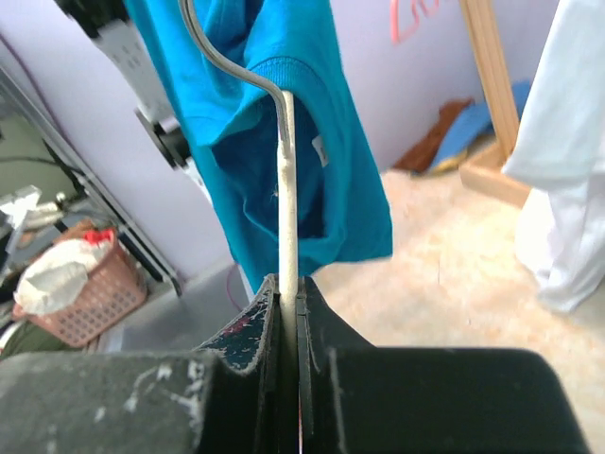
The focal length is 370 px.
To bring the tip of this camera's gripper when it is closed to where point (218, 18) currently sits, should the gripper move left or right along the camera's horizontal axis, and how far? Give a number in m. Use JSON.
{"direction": "left", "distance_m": 0.037}

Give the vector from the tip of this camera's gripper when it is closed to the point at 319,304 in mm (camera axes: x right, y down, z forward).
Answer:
(8, 1, -42)

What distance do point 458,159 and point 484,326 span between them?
43.9cm

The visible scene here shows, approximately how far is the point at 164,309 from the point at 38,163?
440 mm

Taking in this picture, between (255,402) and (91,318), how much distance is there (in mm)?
1070

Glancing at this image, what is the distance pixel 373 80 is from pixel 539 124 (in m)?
0.703

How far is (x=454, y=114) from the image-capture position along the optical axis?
0.943 m

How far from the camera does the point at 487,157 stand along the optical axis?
2.529ft

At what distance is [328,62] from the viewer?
6.17 inches

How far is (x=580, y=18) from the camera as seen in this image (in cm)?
25.8

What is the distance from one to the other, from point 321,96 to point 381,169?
92.1 centimetres

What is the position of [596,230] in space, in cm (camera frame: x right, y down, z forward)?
(31.6, 0.0, 39.4)

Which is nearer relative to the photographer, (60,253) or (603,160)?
(603,160)

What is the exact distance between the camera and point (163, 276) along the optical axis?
3.203ft

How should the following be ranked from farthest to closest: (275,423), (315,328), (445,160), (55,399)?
(445,160)
(315,328)
(275,423)
(55,399)

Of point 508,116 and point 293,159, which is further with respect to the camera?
point 508,116

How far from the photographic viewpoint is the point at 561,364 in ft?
1.458

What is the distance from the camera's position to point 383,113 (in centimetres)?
97.3

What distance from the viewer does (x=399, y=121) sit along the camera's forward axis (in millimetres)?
996

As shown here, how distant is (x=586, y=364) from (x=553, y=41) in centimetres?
37.2

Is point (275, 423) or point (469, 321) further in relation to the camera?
point (469, 321)

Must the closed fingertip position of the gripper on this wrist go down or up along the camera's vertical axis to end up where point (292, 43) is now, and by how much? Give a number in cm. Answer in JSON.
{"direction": "up", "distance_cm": 9.5}

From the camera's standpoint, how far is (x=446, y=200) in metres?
0.783

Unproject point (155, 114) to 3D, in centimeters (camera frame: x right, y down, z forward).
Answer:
(-24.3, -19.1, 60.9)

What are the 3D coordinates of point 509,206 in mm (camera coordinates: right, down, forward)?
(386, -44, 687)

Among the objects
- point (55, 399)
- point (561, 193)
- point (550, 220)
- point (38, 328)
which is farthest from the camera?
point (38, 328)

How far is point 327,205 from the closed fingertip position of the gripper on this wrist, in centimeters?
4.6
